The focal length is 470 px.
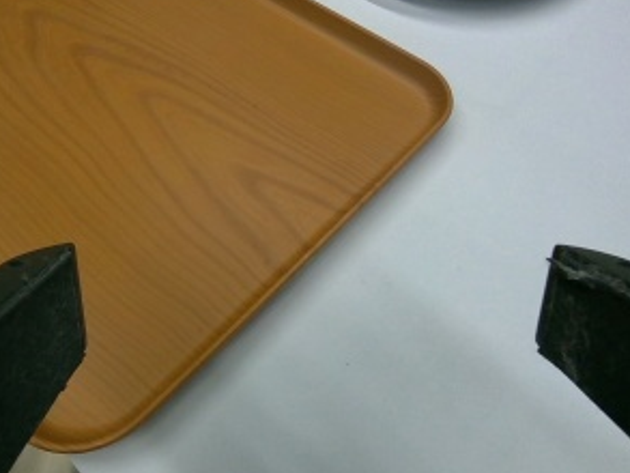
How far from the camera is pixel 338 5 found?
319 mm

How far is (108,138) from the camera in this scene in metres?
0.24

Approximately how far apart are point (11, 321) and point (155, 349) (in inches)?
5.16

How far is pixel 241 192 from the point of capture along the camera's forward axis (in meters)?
0.23

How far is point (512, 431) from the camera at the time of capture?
18.8 cm

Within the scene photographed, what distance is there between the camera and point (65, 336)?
7.9cm

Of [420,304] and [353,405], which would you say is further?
[420,304]

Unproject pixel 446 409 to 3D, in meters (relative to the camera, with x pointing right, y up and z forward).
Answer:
(0.051, -0.068, 0.190)

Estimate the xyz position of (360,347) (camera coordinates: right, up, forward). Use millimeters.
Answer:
(18, -46, 199)

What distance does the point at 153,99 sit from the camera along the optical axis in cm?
25.7

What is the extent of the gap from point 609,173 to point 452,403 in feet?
0.51

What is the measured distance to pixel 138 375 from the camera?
183 mm

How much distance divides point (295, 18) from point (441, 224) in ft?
0.56

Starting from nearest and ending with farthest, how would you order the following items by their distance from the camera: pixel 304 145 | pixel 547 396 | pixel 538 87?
pixel 547 396 → pixel 304 145 → pixel 538 87

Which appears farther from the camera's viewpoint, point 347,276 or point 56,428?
point 347,276

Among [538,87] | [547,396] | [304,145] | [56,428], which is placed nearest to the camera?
[56,428]

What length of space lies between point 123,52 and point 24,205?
0.12 m

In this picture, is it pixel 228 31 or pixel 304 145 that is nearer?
pixel 304 145

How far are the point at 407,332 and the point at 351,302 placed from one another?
0.087ft

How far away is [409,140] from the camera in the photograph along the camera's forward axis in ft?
0.84

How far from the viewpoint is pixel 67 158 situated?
0.23 metres

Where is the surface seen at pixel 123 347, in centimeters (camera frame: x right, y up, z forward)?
(-8.0, -4.6, 18.8)

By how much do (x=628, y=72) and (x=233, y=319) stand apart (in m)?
0.28
